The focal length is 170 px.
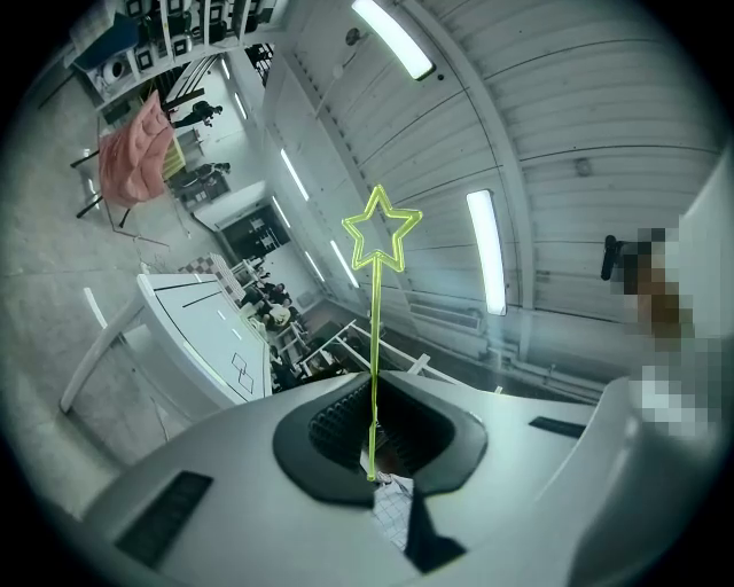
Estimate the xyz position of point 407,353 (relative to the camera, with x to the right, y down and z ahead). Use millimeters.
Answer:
(762, 1242, 3249)

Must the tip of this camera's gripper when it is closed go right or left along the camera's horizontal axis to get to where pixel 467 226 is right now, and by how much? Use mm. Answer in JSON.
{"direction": "right", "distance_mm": 1091}

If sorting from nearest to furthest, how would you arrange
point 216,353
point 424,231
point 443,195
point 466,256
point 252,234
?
point 216,353
point 443,195
point 466,256
point 424,231
point 252,234

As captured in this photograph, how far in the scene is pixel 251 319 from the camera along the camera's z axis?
90.46 inches

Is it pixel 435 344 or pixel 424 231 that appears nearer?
pixel 424 231

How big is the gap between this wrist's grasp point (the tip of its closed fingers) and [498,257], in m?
1.648

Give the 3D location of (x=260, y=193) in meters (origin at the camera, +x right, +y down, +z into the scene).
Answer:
(-3.374, -3.057, 4.488)

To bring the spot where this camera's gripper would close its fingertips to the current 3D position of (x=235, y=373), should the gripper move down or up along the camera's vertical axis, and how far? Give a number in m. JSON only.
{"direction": "down", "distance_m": 0.251}

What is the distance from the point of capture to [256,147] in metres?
3.521

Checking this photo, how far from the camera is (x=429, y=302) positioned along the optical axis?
3026mm

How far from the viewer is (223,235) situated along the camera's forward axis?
4376 millimetres

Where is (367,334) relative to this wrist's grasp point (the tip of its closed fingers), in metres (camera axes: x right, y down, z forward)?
(-0.034, 0.809, 3.248)

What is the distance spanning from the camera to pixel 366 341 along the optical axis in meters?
3.545

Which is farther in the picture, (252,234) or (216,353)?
(252,234)

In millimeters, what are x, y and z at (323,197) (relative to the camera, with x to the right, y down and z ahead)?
(-1024, -2127, 3617)

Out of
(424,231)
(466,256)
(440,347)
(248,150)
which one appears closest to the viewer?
(466,256)

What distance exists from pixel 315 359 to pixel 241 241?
433.7cm

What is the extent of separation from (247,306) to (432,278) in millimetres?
2461

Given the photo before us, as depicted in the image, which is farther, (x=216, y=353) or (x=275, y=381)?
(x=275, y=381)

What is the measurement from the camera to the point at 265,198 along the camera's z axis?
4.700m

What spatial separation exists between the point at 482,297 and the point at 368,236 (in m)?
2.236

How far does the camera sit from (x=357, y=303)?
5.118 metres

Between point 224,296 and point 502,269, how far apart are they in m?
2.129

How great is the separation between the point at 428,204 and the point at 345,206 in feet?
6.121

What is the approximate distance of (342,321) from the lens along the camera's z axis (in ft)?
16.505

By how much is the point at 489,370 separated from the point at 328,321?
4236 mm

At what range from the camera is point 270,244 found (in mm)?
4990
